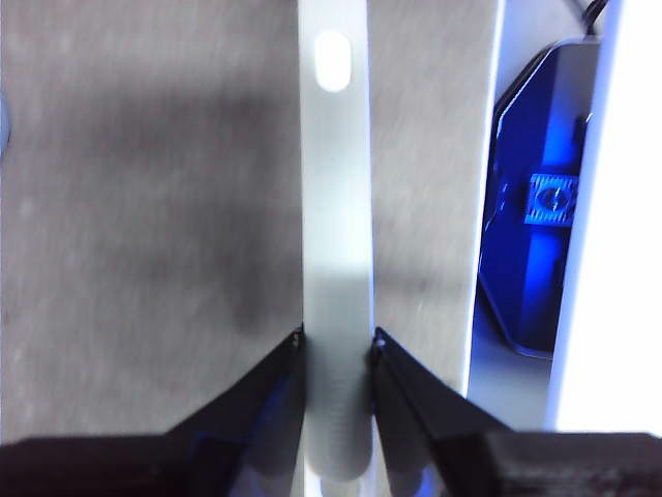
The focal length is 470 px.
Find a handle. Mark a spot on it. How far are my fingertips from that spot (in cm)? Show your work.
Where the fingertips would meet: at (338, 344), depth ≈ 13.3 cm
Handle: at (336, 207), depth ≈ 11.6 cm
Forward = object depth − fingertip depth = 11.6 − 13.3 = -1.7 cm
Right of the fingertips ≈ -0.1 cm
Down from the fingertips ≈ -3.7 cm
Total distance = √(forward² + right² + down²) = √((-1.7)² + (-0.1)² + (-3.7)²) = 4.1 cm
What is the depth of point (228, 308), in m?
0.241
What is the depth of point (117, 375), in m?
0.257
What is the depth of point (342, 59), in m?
0.115
